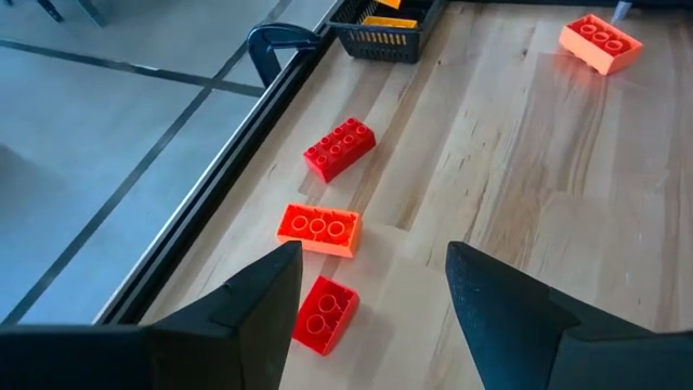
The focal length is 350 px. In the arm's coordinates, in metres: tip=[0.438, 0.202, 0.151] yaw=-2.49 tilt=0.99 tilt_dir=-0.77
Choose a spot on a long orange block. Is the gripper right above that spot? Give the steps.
Long orange block: at (326, 228)
Going straight down, the gripper lands at: (417, 360)
Gap right in the image ≈ -0.060 m
Gap up in the image ≈ 0.099 m
Image right, in the arm's axes = (cos(yaw), sin(yaw)) = (cos(-2.49), sin(-2.49)) = (-0.795, -0.606)
Image up, in the arm's axes = (-sin(yaw), cos(yaw)) = (0.606, -0.795)
Move = gap right × image right + gap up × image up = -0.060 × (-0.795, -0.606) + 0.099 × (0.606, -0.795) = (0.108, -0.042) m
New position = tip + move = (0.438, 0.202) + (0.108, -0.042) = (0.546, 0.160) m
Distance to move = √(0.108² + (-0.042)²) = 0.116 m
Lined up (within 0.02 m)? 0.116 ≥ 0.02, so no
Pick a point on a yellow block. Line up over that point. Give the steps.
Yellow block: at (393, 22)
Going straight down, the gripper lands at: (417, 360)
Gap right in the image ≈ 0.017 m, after correcting for the viewing angle (in raw pixels, the point is left of the landing spot)
Gap up in the image ≈ 0.350 m
Image right, in the arm's axes = (cos(yaw), sin(yaw)) = (cos(-2.49), sin(-2.49)) = (-0.795, -0.606)
Image up, in the arm's axes = (-sin(yaw), cos(yaw)) = (0.606, -0.795)
Move = gap right × image right + gap up × image up = 0.017 × (-0.795, -0.606) + 0.350 × (0.606, -0.795) = (0.199, -0.289) m
New position = tip + move = (0.438, 0.202) + (0.199, -0.289) = (0.637, -0.087) m
Distance to move = √(0.199² + (-0.289)²) = 0.351 m
Lined up already (within 0.02 m)? 0.351 ≥ 0.02, so no
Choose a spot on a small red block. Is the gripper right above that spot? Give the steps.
Small red block: at (348, 142)
Going straight down, the gripper lands at: (417, 360)
Gap right in the image ≈ -0.041 m
Gap up in the image ≈ 0.187 m
Image right, in the arm's axes = (cos(yaw), sin(yaw)) = (cos(-2.49), sin(-2.49)) = (-0.795, -0.606)
Image up, in the arm's axes = (-sin(yaw), cos(yaw)) = (0.606, -0.795)
Move = gap right × image right + gap up × image up = -0.041 × (-0.795, -0.606) + 0.187 × (0.606, -0.795) = (0.146, -0.124) m
New position = tip + move = (0.438, 0.202) + (0.146, -0.124) = (0.584, 0.078) m
Distance to move = √(0.146² + (-0.124)²) = 0.192 m
Lined up (within 0.02 m)? 0.192 ≥ 0.02, so no
